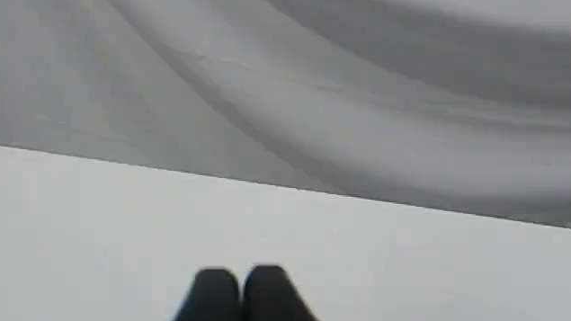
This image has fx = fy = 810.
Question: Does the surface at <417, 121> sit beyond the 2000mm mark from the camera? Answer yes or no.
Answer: No

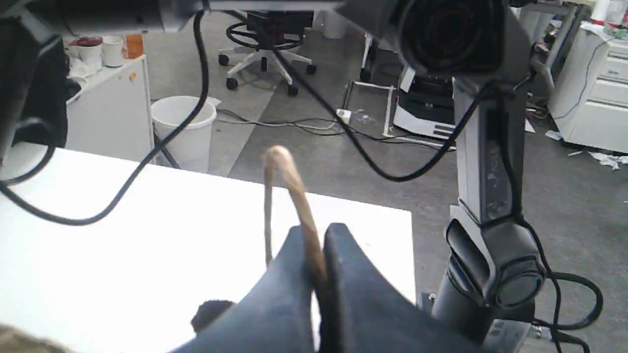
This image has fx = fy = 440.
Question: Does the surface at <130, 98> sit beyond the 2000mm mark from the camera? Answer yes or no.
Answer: No

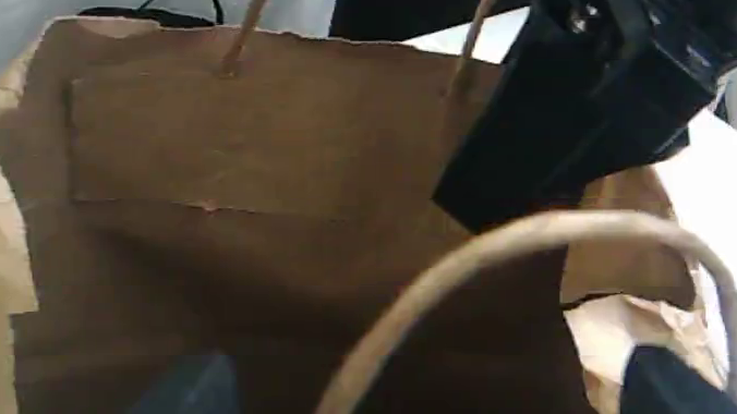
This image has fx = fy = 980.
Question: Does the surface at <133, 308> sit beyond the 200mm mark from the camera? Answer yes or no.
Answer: Yes

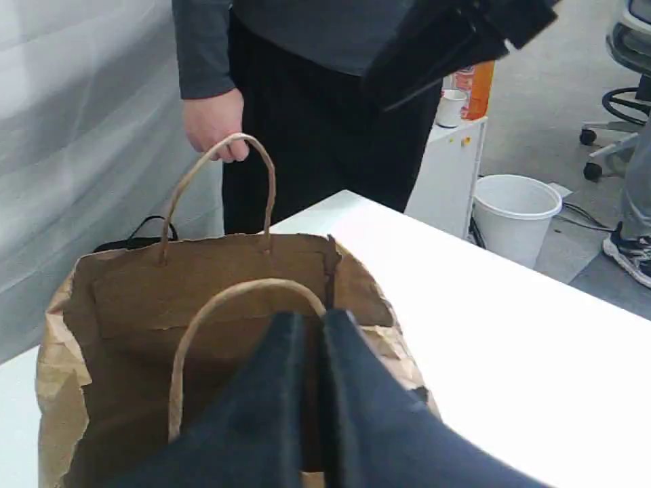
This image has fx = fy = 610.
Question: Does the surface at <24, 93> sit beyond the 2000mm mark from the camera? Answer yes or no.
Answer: No

